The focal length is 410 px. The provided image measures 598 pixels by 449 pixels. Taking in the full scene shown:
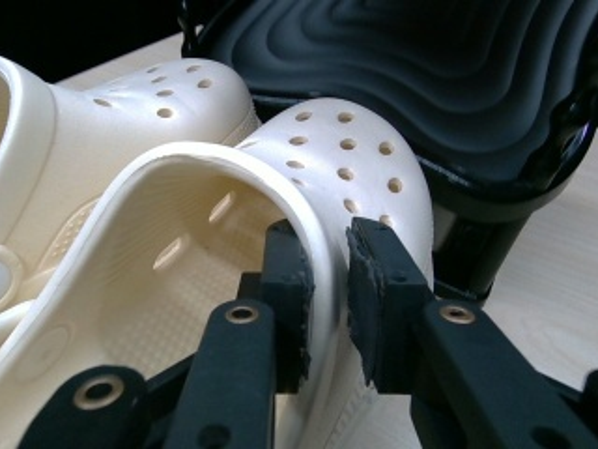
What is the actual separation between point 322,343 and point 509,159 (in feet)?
0.630

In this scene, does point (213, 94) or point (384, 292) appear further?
point (213, 94)

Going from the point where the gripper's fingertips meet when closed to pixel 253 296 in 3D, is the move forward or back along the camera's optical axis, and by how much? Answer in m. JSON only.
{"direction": "back", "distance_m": 0.032}

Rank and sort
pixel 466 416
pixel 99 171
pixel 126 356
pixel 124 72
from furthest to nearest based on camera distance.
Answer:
pixel 124 72 → pixel 126 356 → pixel 99 171 → pixel 466 416

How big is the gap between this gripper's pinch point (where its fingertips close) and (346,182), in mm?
35

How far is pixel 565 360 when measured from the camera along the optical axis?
0.867 feet

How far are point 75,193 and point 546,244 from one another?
352 mm

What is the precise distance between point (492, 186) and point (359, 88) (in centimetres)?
10.3

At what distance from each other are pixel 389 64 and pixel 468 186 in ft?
0.347

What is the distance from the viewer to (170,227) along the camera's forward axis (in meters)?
0.164

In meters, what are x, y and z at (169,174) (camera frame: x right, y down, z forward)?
(-0.039, -0.015, 0.121)

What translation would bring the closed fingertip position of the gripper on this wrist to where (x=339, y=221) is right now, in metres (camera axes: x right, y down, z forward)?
(0.005, -0.007, 0.002)

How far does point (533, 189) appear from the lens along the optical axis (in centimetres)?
21.9

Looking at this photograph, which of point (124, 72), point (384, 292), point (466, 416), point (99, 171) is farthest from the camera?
point (124, 72)

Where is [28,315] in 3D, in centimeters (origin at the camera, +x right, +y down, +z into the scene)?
(-6.4, 2.1, 9.4)

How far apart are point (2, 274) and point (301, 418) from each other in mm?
78

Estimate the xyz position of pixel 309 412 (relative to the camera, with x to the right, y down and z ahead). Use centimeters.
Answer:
(0.2, 3.9, 8.4)

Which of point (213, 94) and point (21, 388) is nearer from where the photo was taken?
point (21, 388)

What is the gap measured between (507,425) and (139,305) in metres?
0.144

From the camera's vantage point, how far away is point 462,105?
249 mm

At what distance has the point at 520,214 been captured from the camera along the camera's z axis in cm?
22.4

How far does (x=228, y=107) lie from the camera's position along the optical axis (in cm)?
19.9

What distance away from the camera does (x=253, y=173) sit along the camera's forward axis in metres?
0.095

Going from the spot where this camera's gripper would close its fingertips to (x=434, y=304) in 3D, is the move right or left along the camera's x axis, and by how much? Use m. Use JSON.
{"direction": "right", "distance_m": 0.018}

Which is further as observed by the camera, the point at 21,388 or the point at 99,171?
the point at 99,171

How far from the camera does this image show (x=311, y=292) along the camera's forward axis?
0.084 m

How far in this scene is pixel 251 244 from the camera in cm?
19.2
